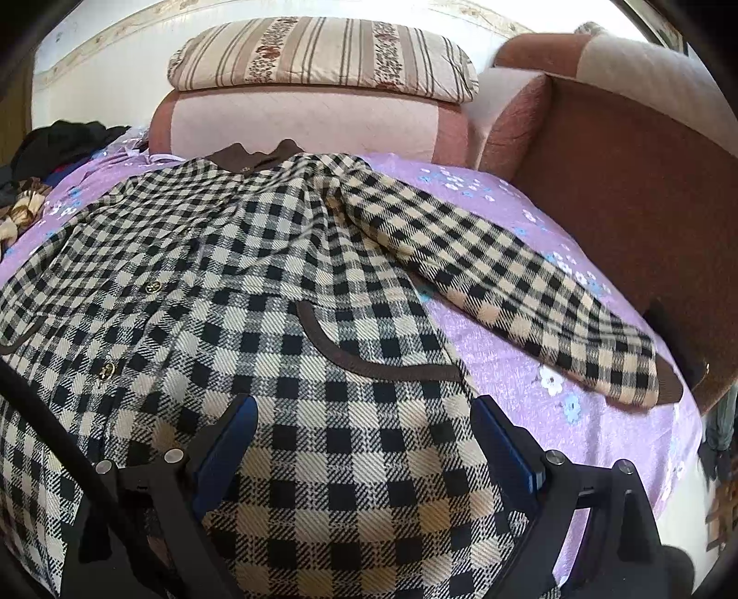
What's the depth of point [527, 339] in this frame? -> Approximately 185 mm.
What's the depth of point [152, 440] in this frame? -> Approximately 95 mm.
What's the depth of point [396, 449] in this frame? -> Approximately 128 mm.
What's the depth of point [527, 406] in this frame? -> Approximately 156 mm.
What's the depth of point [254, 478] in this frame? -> Approximately 110 mm.
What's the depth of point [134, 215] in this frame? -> Approximately 270 mm.
